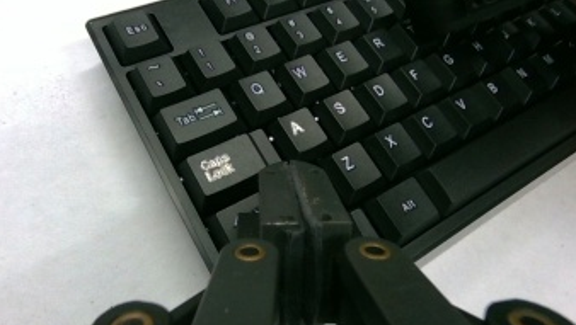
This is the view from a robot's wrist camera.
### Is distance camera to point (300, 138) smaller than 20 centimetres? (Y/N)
Y.

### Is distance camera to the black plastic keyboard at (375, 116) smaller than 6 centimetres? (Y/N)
N.

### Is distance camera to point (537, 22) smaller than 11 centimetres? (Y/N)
N.

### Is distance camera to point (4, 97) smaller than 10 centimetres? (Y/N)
N.

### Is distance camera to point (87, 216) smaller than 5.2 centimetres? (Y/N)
N.

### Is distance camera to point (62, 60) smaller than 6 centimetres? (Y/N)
N.

